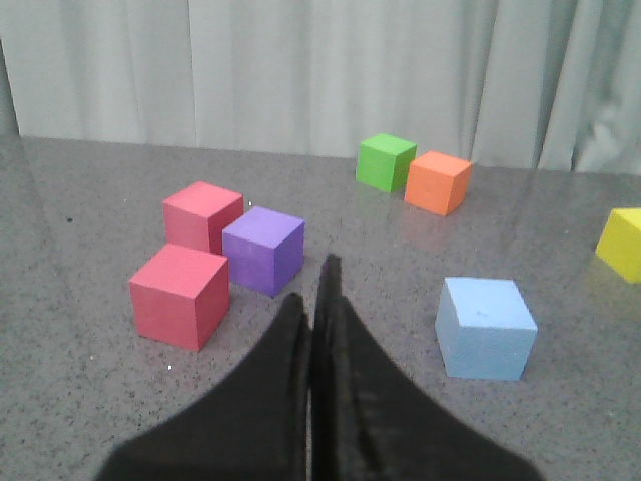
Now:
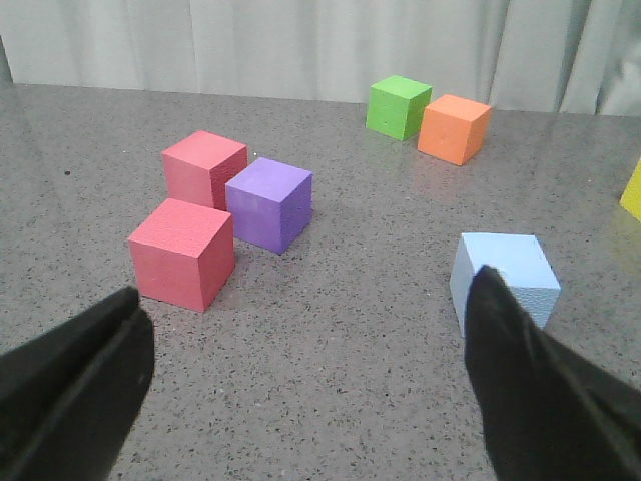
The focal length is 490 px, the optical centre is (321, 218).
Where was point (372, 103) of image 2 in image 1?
[361, 158]
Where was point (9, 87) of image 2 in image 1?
[15, 140]
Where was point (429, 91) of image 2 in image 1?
[414, 148]
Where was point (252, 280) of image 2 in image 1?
[246, 321]
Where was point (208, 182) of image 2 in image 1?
[206, 229]
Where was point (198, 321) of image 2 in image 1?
[193, 359]
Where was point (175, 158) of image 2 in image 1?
[175, 207]
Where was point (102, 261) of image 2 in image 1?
[101, 302]
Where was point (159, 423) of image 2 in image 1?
hidden
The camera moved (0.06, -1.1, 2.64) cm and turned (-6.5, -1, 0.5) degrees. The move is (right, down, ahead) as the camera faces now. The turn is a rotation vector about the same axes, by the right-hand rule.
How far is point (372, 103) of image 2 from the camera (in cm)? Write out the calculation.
Same point in image 1: (361, 158)
Lens distortion: small
Without the rotation = (361, 158) rotated by (6.5, 1, -0.5) degrees = (370, 100)
Parallax in y = 100 - 103 = -3 px, too small to triangulate
Depth by eye ≈ 66.1 cm
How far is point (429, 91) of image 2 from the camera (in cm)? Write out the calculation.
Same point in image 1: (414, 148)
Lens distortion: small
Without the rotation = (414, 148) rotated by (6.5, 1, -0.5) degrees = (424, 89)
Parallax in x = 424 - 429 = -5 px, too small to triangulate
Depth by eye ≈ 65.0 cm
